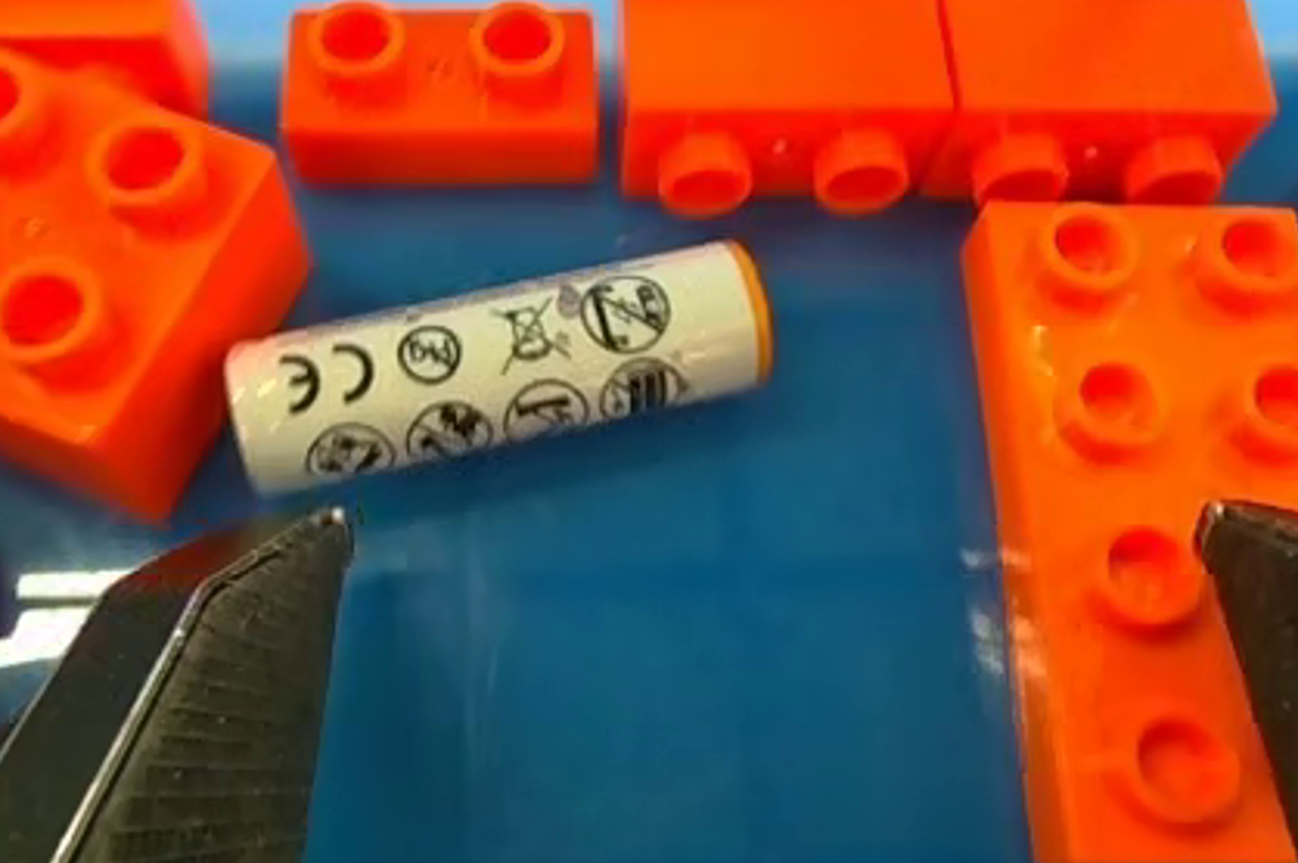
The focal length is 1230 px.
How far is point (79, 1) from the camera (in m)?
0.12
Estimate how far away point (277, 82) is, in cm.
13.0
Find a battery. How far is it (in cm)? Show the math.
Pixel: (588, 349)
Opposite edges: (233, 424), (765, 310)
Size in pixels = √((765 − 233)² + (424 − 310)²) = 544 px
True size ≈ 4.8 cm
Distance = focal length × true size / size in pixels = 1230 × 4.8 / 544 = 10.9 cm
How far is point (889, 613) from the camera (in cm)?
11.2
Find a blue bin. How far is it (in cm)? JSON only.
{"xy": [672, 762], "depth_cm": 10.7}
